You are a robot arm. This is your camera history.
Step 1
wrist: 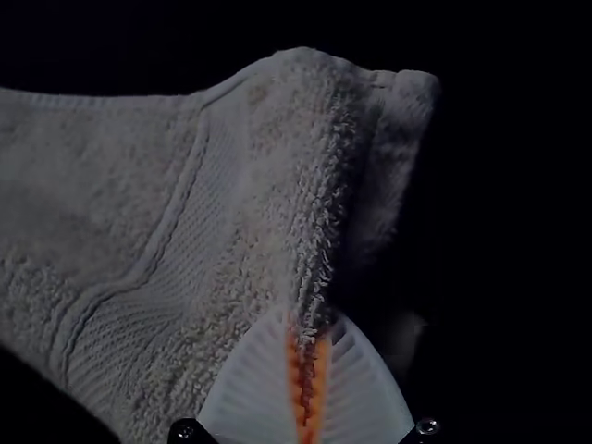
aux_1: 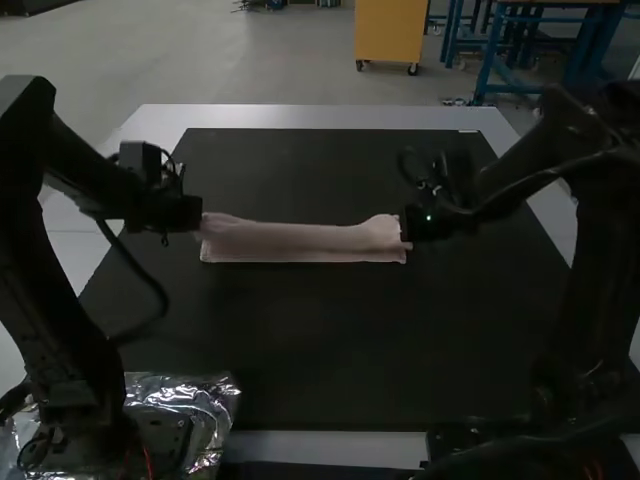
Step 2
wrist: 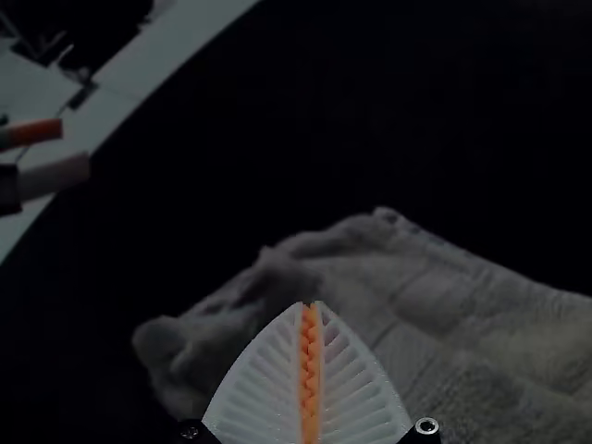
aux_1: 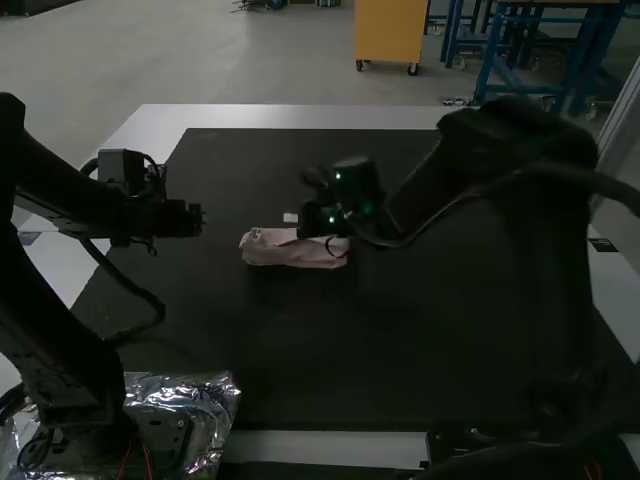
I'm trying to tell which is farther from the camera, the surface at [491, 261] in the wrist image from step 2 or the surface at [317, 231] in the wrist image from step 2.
The surface at [317, 231] in the wrist image from step 2.
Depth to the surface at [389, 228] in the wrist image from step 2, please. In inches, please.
9.8 in.
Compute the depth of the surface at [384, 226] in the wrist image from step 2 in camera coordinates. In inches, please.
9.9 in.
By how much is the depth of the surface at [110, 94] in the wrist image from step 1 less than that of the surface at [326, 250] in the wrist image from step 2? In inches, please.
1.5 in.
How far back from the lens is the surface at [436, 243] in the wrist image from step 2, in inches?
9.1 in.
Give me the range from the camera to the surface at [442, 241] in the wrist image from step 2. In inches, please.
9.1 in.
